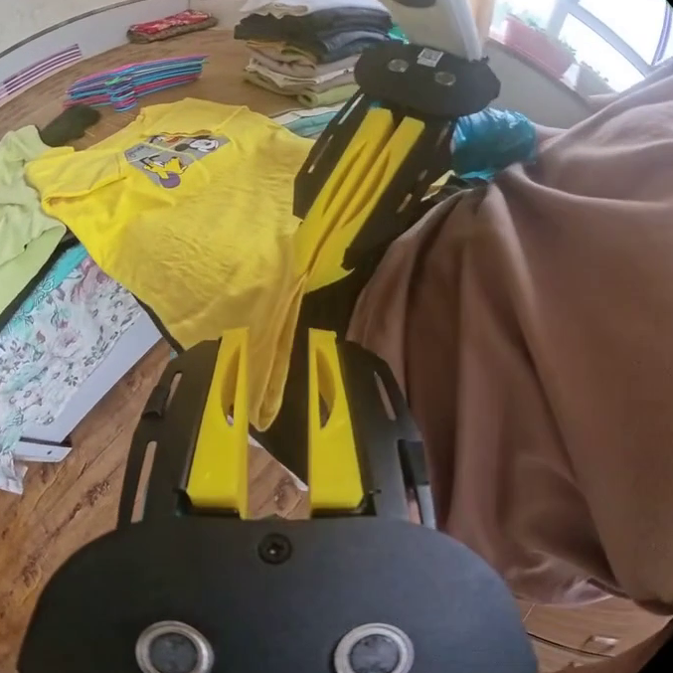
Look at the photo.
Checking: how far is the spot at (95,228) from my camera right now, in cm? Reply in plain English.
The depth of the spot at (95,228) is 30.5 cm.
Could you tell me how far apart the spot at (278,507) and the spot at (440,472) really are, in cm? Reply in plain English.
As the crow flies, the spot at (278,507) to the spot at (440,472) is 81.1 cm.
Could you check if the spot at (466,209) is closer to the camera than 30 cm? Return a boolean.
True
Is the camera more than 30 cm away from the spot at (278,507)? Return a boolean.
True
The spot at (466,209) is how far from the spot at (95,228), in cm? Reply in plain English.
The distance separating the spot at (95,228) and the spot at (466,209) is roughly 49.0 cm.
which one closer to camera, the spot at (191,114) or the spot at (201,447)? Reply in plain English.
Between the spot at (201,447) and the spot at (191,114), the nearer to the camera turns out to be the spot at (201,447).
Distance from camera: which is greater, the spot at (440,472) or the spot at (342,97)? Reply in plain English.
Of the spot at (440,472) and the spot at (342,97), the camera is farther from the spot at (342,97).
